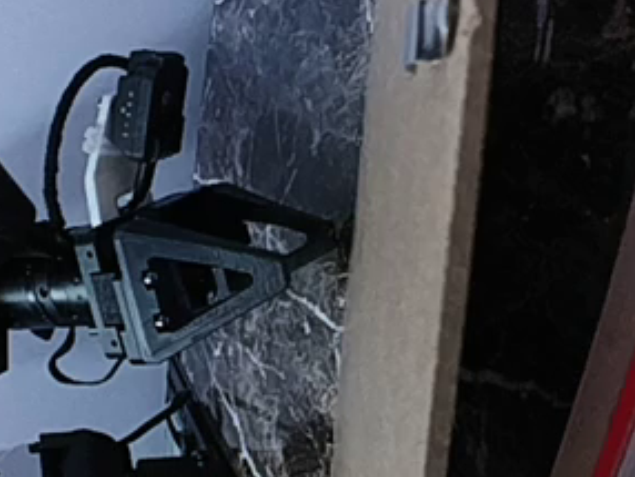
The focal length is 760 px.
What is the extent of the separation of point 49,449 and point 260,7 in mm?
378

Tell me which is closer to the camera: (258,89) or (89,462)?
(258,89)

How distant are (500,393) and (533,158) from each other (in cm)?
8.6

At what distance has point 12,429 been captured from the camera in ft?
2.601

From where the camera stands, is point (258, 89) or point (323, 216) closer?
point (323, 216)

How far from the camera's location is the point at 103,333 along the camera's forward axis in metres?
0.365

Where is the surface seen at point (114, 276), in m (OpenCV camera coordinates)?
(-0.096, 0.018, 0.352)

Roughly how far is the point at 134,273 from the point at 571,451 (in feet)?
0.697

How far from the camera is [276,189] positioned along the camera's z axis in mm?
489

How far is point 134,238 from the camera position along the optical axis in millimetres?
339

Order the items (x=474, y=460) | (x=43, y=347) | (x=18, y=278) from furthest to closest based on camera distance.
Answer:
1. (x=43, y=347)
2. (x=18, y=278)
3. (x=474, y=460)

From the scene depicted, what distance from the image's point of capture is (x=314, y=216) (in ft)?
1.303

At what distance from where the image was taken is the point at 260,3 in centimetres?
53.0

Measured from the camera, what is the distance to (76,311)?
39.7cm

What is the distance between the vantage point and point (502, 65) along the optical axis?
0.268 meters

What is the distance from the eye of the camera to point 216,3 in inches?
25.56

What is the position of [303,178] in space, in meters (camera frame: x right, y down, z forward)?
(-0.009, -0.035, 0.447)

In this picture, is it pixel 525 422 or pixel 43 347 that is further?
pixel 43 347

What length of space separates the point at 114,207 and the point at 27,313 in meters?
0.091

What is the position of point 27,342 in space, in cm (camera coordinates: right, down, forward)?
(-31.1, 11.1, 77.3)

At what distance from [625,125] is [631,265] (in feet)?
0.156

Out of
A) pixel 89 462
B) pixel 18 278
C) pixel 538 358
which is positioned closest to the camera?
pixel 538 358

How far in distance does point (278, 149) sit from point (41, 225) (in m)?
0.162
